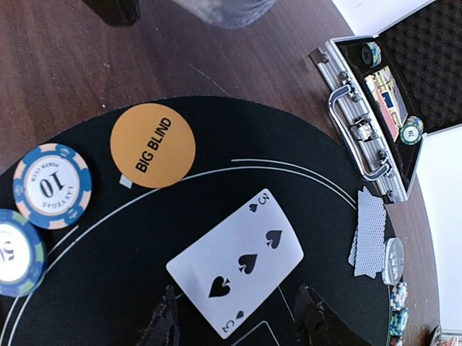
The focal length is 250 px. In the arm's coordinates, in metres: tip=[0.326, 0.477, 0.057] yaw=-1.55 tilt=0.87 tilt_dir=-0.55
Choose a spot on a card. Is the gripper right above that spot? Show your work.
Card: at (232, 269)
Spot straight below the gripper: (199, 286)
Gap right in the picture ~ 0.021 m
Gap up in the picture ~ 0.009 m
Picture right, in the arm's axes = (cos(yaw), sin(yaw)) = (cos(-1.55), sin(-1.55)) = (0.021, -1.000)
Picture up, in the arm's axes = (-sin(yaw), cos(yaw)) = (1.000, 0.021)
Move = gap right * picture right + gap up * picture up = 0.021 * (0.021, -1.000) + 0.009 * (1.000, 0.021) = (0.009, -0.021) m
Goal = tip + move = (0.326, 0.477) + (0.009, -0.021) = (0.335, 0.456) m
Length of the move = sqrt(0.009**2 + (-0.021)**2) = 0.023 m
Lined up (within 0.02 m)? 0.023 >= 0.02, so no
